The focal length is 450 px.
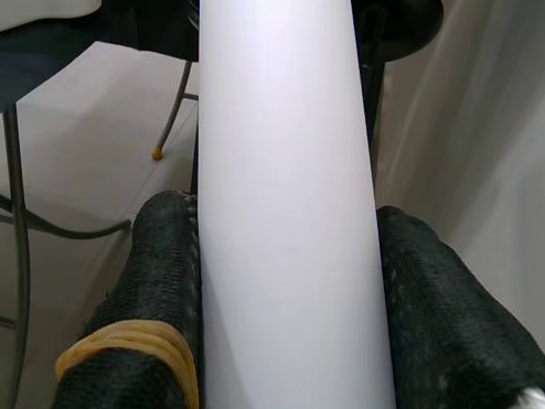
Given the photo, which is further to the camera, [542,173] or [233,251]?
[542,173]

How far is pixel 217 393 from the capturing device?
0.069 metres

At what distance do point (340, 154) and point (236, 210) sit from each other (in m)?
0.021

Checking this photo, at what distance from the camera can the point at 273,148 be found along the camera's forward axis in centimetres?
7.9

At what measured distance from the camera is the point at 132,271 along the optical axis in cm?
6.6

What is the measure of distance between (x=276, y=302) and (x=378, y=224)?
2.8cm

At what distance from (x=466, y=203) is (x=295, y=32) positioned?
1.646ft

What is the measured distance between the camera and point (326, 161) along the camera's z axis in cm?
8.0

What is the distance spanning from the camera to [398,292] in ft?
0.243

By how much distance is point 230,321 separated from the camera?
7.2cm

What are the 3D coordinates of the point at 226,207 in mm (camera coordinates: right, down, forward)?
(-8, 1, 79)

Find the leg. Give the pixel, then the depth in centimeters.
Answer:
[287,208], 7.6 centimeters

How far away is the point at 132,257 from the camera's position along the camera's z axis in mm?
71

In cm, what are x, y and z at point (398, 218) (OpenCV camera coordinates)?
(2.3, 0.3, 8.4)

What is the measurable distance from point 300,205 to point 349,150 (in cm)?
1.6

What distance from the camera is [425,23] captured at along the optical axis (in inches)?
16.18

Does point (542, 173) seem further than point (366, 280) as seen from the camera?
Yes
